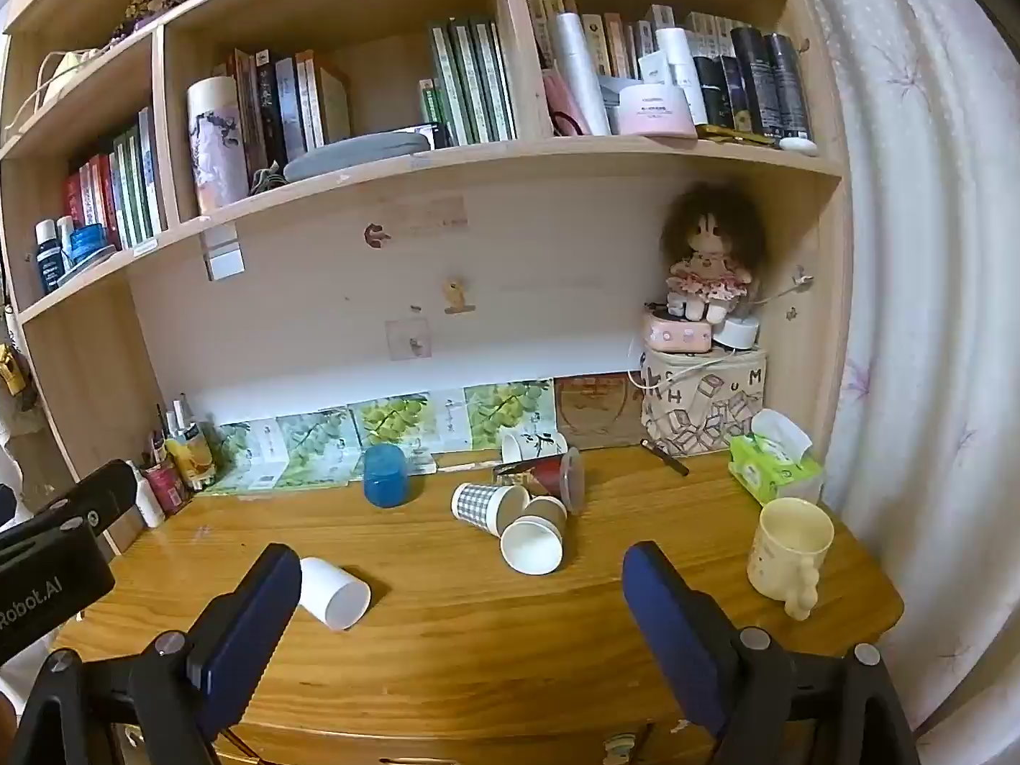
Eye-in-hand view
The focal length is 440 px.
If the arm picks up the white cup @ 334,596 and sets it down on the tissue pack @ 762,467, is its sideways motion in the image rightward?
A: yes B: no
A
Would a coin placed midway between the tissue pack and the white cup @ 334,596 be on the right of the white cup @ 334,596 in the photo?
A: no B: yes
B
Suppose a half-photo thumbnail must exclude the pale yellow ceramic mug. Which half, left or right, should it show?
A: left B: right
A
If you rotated the image a full 360 degrees, which side of the blue cup @ 385,467 would the pale yellow ceramic mug be on, right or left?
A: right B: left
A
